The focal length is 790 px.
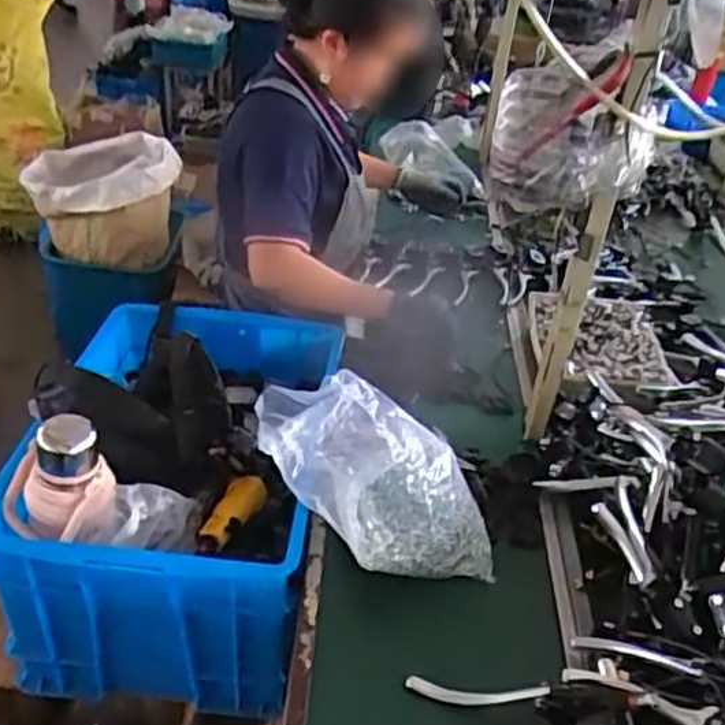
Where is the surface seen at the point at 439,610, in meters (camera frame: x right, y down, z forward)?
(0.087, 0.278, 0.868)

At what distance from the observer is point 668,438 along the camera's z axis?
96.7 centimetres

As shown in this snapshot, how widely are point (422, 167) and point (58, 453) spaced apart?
147.3 centimetres

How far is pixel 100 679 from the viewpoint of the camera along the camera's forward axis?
3.301 feet

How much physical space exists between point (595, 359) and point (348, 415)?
0.573m

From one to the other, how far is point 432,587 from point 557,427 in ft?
1.033

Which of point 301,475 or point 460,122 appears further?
point 460,122

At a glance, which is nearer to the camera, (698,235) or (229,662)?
(229,662)

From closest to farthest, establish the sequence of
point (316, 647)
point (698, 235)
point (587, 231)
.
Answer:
point (316, 647), point (587, 231), point (698, 235)

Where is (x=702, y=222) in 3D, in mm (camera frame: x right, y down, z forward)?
(838, -344, 1937)

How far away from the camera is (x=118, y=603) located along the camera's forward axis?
91.5 centimetres

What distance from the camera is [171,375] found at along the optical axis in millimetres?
1052

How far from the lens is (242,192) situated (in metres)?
1.318

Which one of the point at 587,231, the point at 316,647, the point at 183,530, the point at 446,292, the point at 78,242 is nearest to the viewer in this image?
the point at 316,647

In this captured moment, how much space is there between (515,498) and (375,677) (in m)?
0.321

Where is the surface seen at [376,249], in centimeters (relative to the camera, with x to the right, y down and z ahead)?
(3.0, -22.6, 159.9)

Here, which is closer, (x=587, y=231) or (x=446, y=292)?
(x=587, y=231)

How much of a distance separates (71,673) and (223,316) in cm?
59.3

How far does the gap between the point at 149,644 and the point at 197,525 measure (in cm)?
16.3

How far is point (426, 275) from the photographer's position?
1.592 metres

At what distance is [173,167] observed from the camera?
205.9cm

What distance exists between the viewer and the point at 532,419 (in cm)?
110.4

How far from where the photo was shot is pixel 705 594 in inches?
30.83
